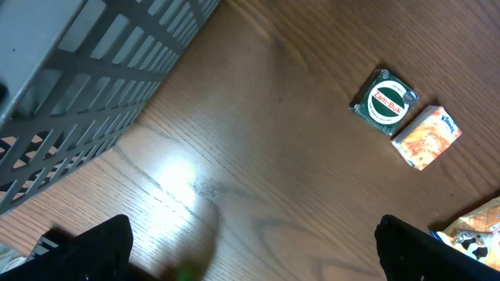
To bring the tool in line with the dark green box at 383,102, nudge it right.
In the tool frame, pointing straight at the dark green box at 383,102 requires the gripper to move down.
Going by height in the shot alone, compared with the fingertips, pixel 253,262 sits lower.
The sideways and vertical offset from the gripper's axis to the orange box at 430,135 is 234 mm right and 66 mm down.
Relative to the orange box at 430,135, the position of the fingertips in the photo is lower.
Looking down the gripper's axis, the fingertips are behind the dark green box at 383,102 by 246 mm.
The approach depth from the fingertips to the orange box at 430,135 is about 229 mm.
